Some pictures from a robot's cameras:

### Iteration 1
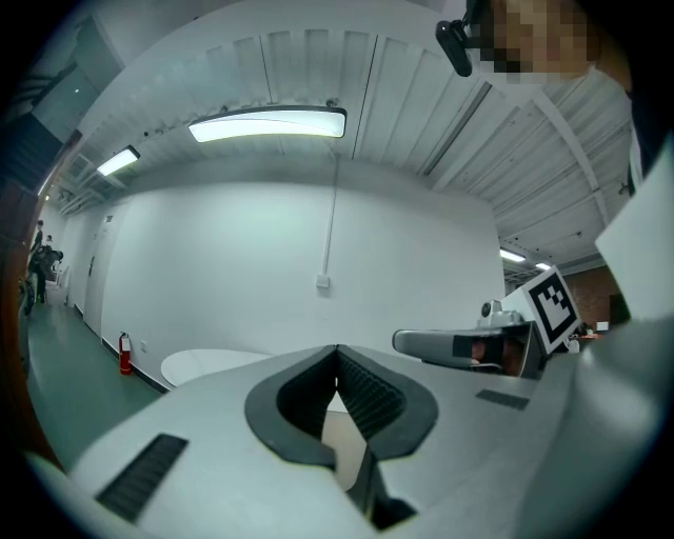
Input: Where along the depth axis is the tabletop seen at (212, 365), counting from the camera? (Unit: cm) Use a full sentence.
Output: The distance between the camera and the tabletop seen at (212, 365) comes out to 63.0 cm.
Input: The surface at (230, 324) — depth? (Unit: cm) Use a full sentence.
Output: The distance from the camera to the surface at (230, 324) is 101.7 cm.

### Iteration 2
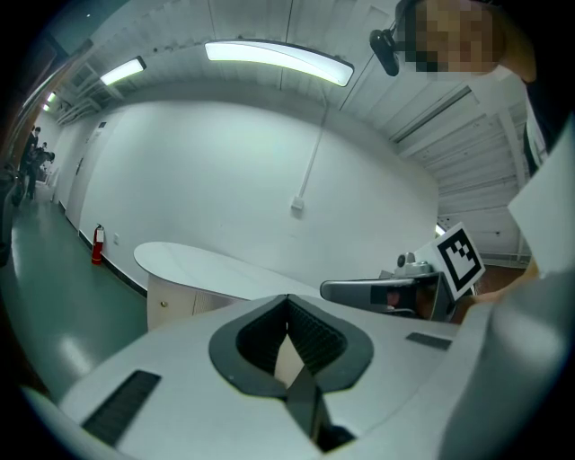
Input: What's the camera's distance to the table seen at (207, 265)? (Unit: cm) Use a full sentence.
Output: Along the camera's viewing axis, the table seen at (207, 265) is 66.7 cm out.
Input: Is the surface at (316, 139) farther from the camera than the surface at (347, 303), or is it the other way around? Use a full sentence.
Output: Measured from the camera, the farther of the surface at (316, 139) and the surface at (347, 303) is the surface at (316, 139).
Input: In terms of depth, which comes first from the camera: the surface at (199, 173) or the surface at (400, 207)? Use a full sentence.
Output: Looking at the surface at (199, 173) and the surface at (400, 207), the camera sits closer to the surface at (199, 173).

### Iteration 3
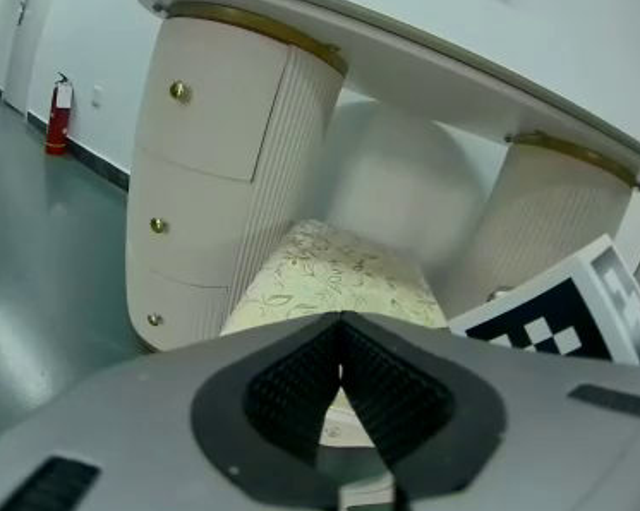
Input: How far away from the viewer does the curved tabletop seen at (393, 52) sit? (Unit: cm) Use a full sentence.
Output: Along the camera's viewing axis, the curved tabletop seen at (393, 52) is 25.5 cm out.
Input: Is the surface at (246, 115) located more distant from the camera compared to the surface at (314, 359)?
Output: Yes
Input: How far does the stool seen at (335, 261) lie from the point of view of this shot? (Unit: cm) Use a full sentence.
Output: In this image, the depth of the stool seen at (335, 261) is roughly 36.2 cm.
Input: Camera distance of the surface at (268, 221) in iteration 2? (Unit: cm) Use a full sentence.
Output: From where the picture was taken, the surface at (268, 221) in iteration 2 is about 105.3 cm away.
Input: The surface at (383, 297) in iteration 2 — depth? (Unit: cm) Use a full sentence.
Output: The estimated depth of the surface at (383, 297) in iteration 2 from the camera is 10.0 cm.
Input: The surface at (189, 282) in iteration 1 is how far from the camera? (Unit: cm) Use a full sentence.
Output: The camera sees the surface at (189, 282) in iteration 1 at a depth of 106.3 cm.
